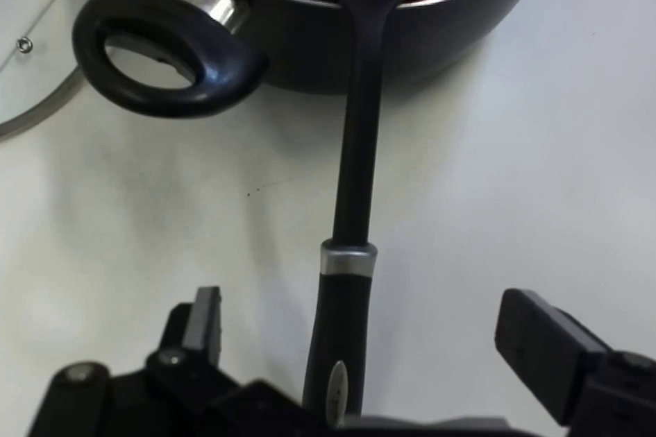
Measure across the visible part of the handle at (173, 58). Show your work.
Real span ≈ 7.9 cm
Endpoints: (76, 58), (266, 58)
Apparent span = 266 - 76 = 190 px
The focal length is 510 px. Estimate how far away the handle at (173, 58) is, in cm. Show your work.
Depth = focal length × real span / apparent span = 510 × 7.9 / 190 = 21.2 cm
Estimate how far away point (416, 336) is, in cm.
29.1
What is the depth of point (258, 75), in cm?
22.2
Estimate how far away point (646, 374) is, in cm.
11.2
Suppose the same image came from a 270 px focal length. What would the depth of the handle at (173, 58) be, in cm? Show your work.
Depth = focal length × real span / apparent span = 270 × 7.9 / 190 = 11.2 cm
